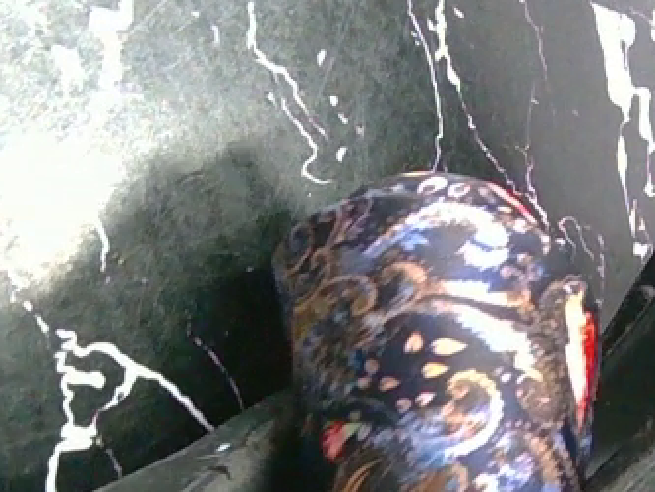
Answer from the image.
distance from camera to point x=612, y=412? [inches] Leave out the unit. 7
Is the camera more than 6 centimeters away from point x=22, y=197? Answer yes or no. yes
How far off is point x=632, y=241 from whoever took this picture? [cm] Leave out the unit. 22
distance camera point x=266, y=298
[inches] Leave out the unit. 6
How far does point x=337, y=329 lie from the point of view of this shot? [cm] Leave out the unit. 12
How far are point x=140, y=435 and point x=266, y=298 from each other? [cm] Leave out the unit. 3
